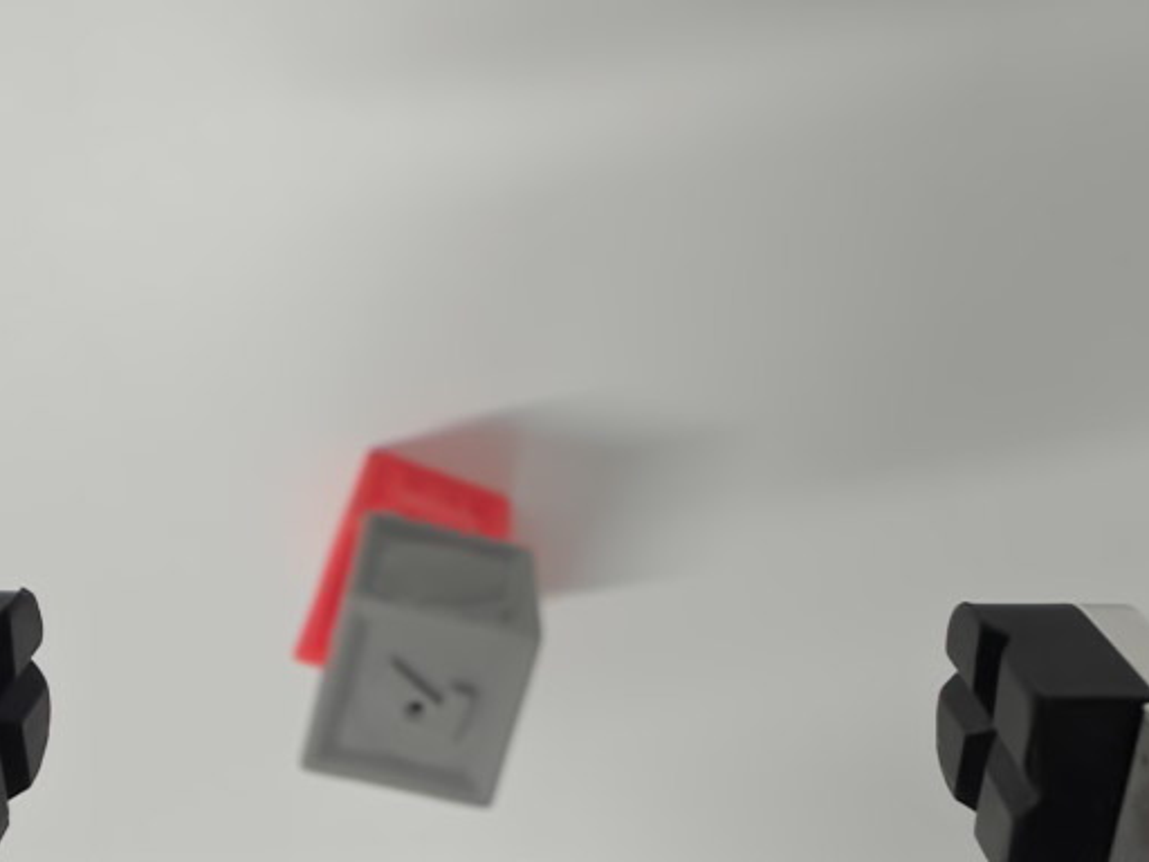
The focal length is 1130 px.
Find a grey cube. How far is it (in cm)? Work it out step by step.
Location: (436, 649)
Edges: (397, 787), (464, 536)
Size in pixels = √((464 - 397)² + (787 - 536)²) = 260 px
True size ≈ 7.2 cm
Distance from the camera = focal length × true size / size in pixels = 1130 × 7.2 / 260 = 31.3 cm
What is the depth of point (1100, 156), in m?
0.37
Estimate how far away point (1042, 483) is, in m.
0.40
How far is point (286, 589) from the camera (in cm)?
41.5
